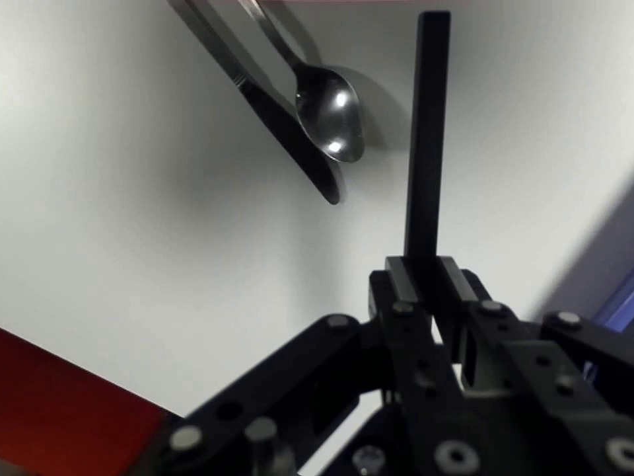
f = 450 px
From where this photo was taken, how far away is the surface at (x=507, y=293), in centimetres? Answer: 30.7 centimetres.
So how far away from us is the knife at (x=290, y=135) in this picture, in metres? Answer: Depth: 0.297 metres.
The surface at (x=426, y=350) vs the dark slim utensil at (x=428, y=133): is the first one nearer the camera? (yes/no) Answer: yes
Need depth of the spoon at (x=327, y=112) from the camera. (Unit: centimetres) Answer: It's 26.9 centimetres away.
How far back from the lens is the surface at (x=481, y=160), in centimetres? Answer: 27.2 centimetres, roughly.
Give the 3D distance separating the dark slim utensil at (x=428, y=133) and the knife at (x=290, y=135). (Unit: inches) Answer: Just about 6.1 inches.
